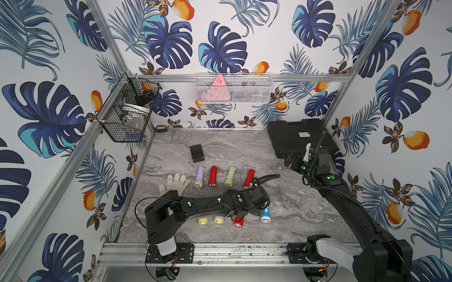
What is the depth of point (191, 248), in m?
0.77
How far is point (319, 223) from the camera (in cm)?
84.6
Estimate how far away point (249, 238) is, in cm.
80.3
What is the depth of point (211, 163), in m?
1.07
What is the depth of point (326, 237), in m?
0.67
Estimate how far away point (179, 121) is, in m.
1.25
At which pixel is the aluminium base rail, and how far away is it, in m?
(219, 255), 0.773 m
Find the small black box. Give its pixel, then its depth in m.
(196, 151), 1.074 m
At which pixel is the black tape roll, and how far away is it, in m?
(159, 128), 1.232 m
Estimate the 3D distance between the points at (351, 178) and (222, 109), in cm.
85.2
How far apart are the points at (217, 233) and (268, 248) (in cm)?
23.8
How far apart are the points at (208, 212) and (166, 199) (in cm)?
12.3
